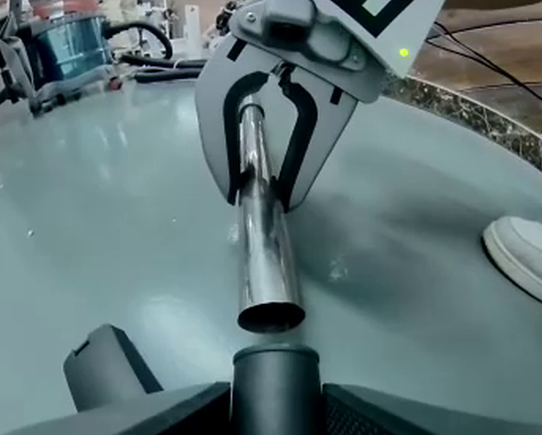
The Euclidean distance from the spot at (x=294, y=192) to the dark round collar at pixel (x=277, y=426) measures fifteen centimetres.
The additional distance from the camera to the spot at (x=406, y=111), beyond the spot at (x=274, y=245), is sixty-one centimetres.
The distance of the spot at (x=79, y=331) from the spot at (x=136, y=125) is about forty-seven centimetres.
The estimated depth of the dark round collar at pixel (x=277, y=426) from the camera is six centimetres.
Checking the spot at (x=297, y=230) against the spot at (x=294, y=192), the farther from the camera turns out to be the spot at (x=297, y=230).
From where the picture was taken, the spot at (x=136, y=125) is about forty-nine centimetres away.
The camera sees the spot at (x=222, y=234) at a depth of twenty-two centimetres.
The spot at (x=79, y=331) appears at a camera distance of fourteen centimetres.
